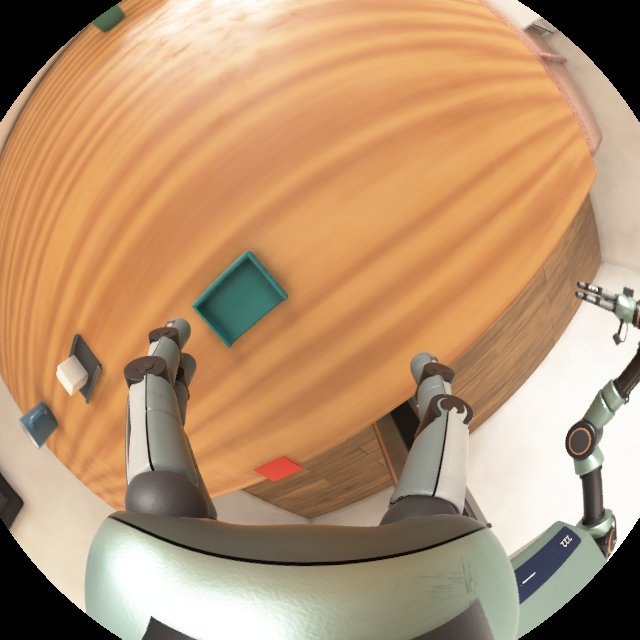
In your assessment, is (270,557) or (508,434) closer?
(270,557)

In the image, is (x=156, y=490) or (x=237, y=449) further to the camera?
(x=237, y=449)

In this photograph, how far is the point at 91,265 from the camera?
161mm

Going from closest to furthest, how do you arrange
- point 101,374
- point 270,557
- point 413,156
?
point 270,557 → point 413,156 → point 101,374

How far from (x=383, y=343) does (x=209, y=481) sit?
348 millimetres

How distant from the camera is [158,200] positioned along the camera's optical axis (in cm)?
15.3

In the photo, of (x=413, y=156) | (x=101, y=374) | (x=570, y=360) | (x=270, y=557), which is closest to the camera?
(x=270, y=557)

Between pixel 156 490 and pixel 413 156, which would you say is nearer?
pixel 156 490

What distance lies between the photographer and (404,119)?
0.144 meters

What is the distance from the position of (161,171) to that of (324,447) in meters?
0.355

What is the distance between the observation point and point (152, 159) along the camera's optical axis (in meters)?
0.138

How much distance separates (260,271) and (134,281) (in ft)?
0.466

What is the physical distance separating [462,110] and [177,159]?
0.988 ft

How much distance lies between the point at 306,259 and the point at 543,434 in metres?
2.129

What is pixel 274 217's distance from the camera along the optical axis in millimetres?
170

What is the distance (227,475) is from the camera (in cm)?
26.8

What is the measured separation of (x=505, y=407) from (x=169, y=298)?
232.6cm

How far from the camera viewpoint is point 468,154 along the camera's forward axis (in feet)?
0.509

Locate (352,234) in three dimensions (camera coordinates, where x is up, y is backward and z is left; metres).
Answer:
(0.072, -0.179, -0.027)

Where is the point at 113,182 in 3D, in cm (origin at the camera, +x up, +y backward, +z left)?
(14.7, -13.7, 22.1)

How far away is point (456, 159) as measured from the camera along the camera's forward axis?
0.158 meters

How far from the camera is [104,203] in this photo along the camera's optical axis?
5.59 inches

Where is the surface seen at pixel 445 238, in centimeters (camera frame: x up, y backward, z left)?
(7.8, -18.4, -12.0)
